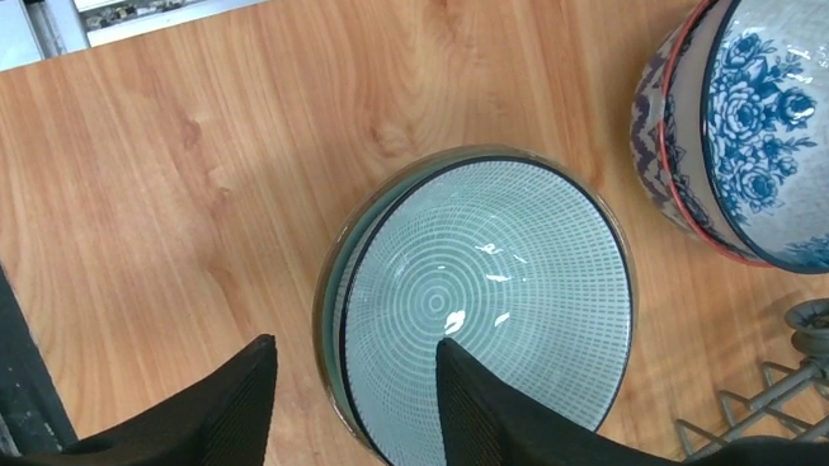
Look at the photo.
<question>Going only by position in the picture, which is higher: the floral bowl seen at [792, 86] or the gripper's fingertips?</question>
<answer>In the picture, the floral bowl seen at [792, 86] appears higher than the gripper's fingertips.</answer>
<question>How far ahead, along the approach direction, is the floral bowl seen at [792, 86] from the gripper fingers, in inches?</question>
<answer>Moving straight along its axis, the tool tip reaches the level of the floral bowl seen at [792, 86] after 5 inches.</answer>
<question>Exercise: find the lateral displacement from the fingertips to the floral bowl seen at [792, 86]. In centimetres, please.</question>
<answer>Measured sideways from the fingers, the position of the floral bowl seen at [792, 86] is 19 centimetres to the right.</answer>
